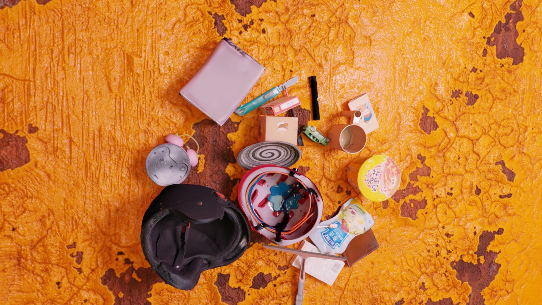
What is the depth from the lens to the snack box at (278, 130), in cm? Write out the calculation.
Edge pixels: (258, 130), (297, 130)
Physical size across the line of sight ≈ 11.0 cm
Apparent size = 297 - 258 = 39 px
Focal length ≈ 390 px
Distance = focal length · physical size / apparent size = 390 · 11.0 / 39 = 110.0 cm
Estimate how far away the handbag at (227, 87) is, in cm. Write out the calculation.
Edge pixels: (245, 52), (200, 110)
Physical size across the line of sight ≈ 19.9 cm
Apparent size = √((245 - 200)² + (110 - 52)²) = 73 px
Distance = focal length · physical size / apparent size = 390 · 19.9 / 73 = 106.3 cm
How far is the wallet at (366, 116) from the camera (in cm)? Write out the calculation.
Edge pixels: (356, 97), (372, 131)
Physical size across the line of sight ≈ 11.5 cm
Apparent size = √((372 - 356)² + (131 - 97)²) = 38 px
Distance = focal length · physical size / apparent size = 390 · 11.5 / 38 = 118.0 cm
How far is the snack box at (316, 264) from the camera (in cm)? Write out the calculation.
Edge pixels: (298, 246), (340, 271)
Physical size across the line of sight ≈ 15.1 cm
Apparent size = √((340 - 298)² + (271 - 246)²) = 49 px
Distance = focal length · physical size / apparent size = 390 · 15.1 / 49 = 120.2 cm
